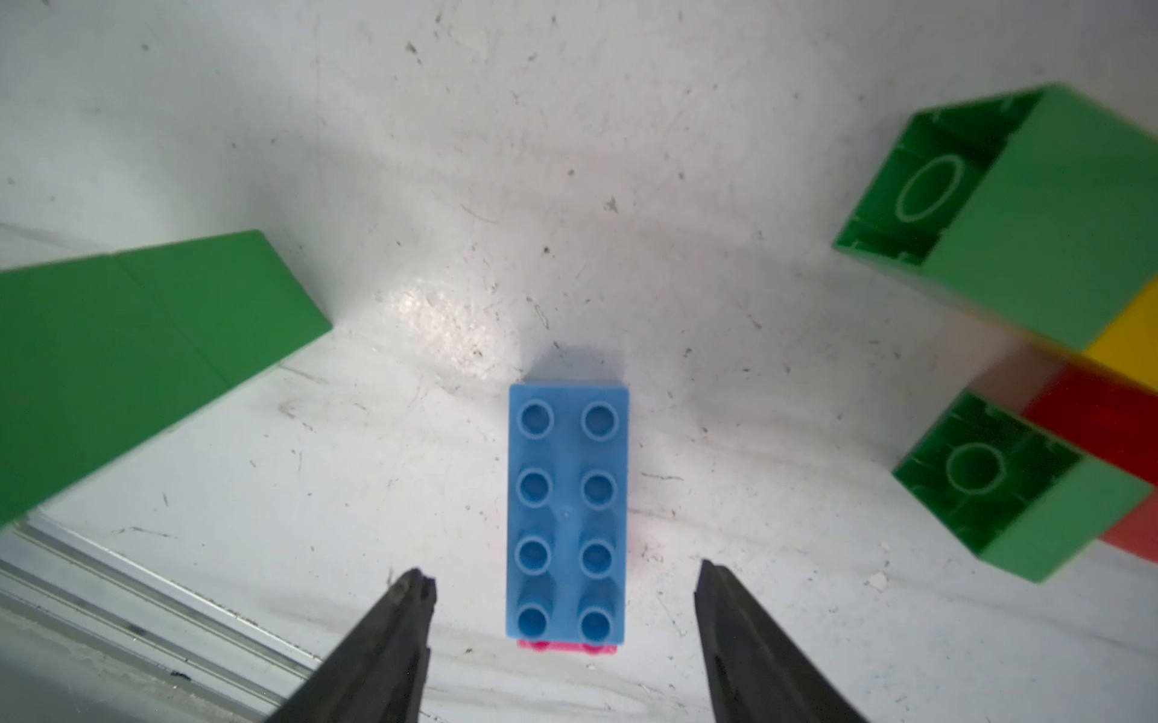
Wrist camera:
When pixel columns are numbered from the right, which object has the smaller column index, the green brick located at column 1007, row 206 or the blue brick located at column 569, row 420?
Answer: The green brick.
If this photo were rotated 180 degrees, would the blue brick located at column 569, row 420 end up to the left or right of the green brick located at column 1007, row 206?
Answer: Right.
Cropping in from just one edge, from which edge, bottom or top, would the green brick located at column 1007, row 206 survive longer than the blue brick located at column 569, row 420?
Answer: Bottom.
